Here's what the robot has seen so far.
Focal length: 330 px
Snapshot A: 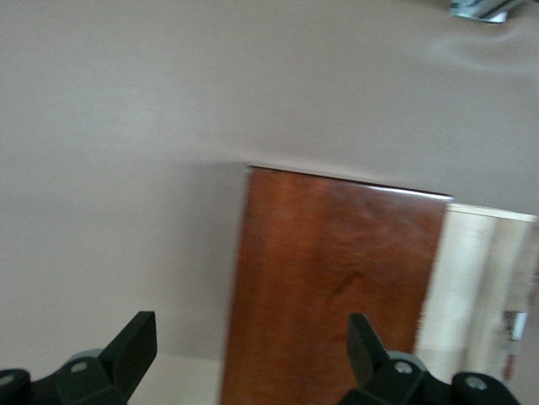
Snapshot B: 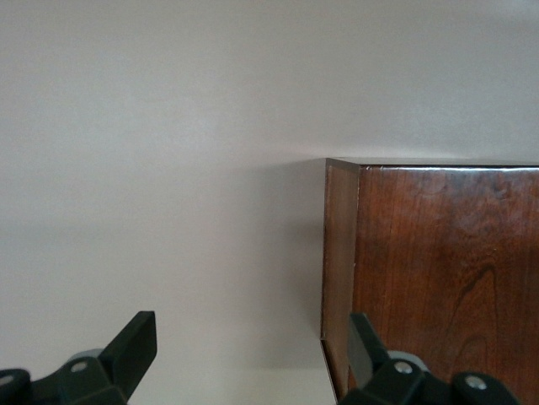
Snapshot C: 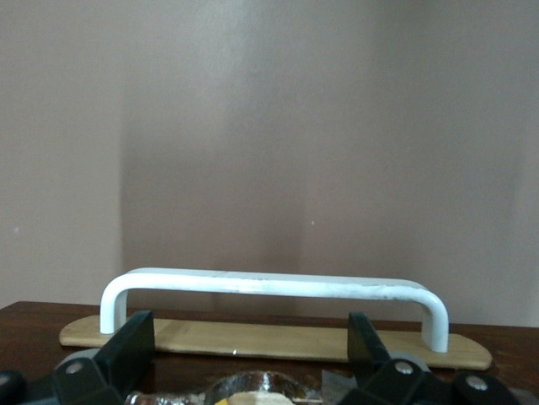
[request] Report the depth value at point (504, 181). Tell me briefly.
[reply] Estimated at 0.286 m.
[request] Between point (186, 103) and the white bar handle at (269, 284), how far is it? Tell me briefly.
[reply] I'd say 0.196 m.
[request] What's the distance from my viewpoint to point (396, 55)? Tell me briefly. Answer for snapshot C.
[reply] 0.276 m.
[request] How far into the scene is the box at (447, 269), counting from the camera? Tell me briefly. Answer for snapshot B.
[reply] About 0.377 m from the camera.
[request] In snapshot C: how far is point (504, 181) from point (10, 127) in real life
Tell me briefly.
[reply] Looks like 0.454 m.
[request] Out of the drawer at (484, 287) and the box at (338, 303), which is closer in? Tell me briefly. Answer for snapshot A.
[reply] Going with the box.
